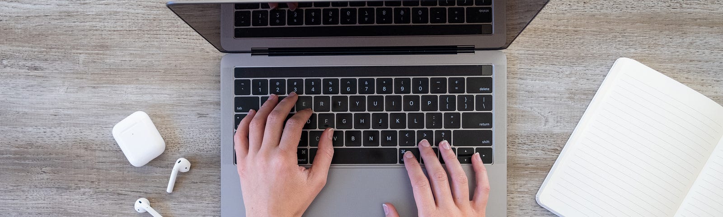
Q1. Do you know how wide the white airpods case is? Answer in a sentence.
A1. From the image, the width of the white airpods case is estimated at 4.4 centimetres.

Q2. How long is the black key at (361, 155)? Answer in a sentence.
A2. Measured along its longest side, the black key at (361, 155) is about 9.3 centimetres.

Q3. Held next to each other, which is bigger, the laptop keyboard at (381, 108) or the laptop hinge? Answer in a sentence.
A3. In reality, between the laptop keyboard at (381, 108) and the laptop hinge, the bigger object is the laptop keyboard.

